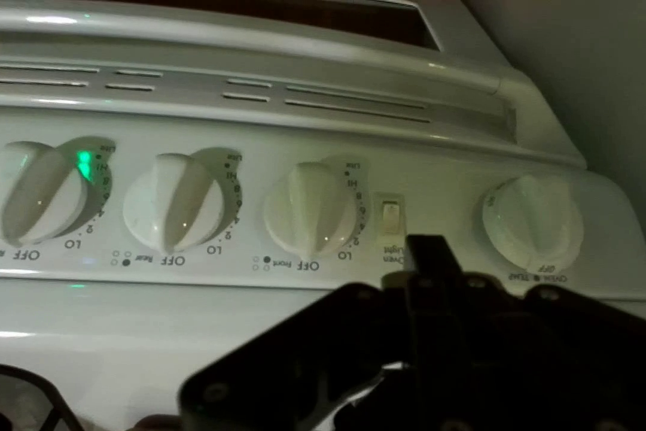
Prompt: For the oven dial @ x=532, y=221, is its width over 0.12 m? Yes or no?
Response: no

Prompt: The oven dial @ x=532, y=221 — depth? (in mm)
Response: 243 mm or so.

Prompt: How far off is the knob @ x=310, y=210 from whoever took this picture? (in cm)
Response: Its depth is about 22.3 cm.

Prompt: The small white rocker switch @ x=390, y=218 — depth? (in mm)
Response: Roughly 255 mm from the viewpoint.

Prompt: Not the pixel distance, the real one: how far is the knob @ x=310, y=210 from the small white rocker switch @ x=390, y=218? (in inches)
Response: It's about 2.2 in.

